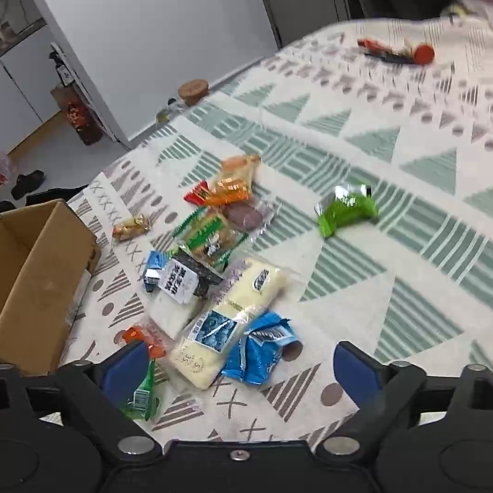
To push the pale yellow packet at pixel (230, 321) away from the light green packet at pixel (347, 211), which side of the pale yellow packet at pixel (230, 321) does my hand go on, left or right, from the camera's view? Answer: Right
Does the box at pixel (19, 284) come after or before the image centre in a left-to-right scan? Answer: Before
If a banner gradually covered the image from the bottom up, which of the blue packet at pixel (260, 349) or the light green packet at pixel (347, 211) would be hidden first? Answer: The blue packet
From the camera's view, is the claim 'the pale yellow packet at pixel (230, 321) is not left of the light green packet at pixel (347, 211)' mistaken? Answer: Yes
